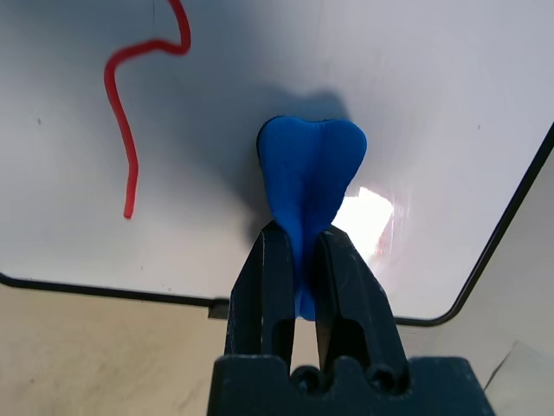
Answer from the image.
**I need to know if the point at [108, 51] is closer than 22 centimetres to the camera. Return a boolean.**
True

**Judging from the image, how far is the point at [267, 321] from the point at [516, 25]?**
11.2 centimetres.

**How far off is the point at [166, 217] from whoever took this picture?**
12.9 centimetres.

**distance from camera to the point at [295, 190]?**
11.0 centimetres.

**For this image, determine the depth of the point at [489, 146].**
12.2 centimetres.

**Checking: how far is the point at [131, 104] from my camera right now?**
10.7 centimetres.

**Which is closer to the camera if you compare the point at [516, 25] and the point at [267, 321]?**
The point at [267, 321].

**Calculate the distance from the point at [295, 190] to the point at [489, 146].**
7.4 centimetres.

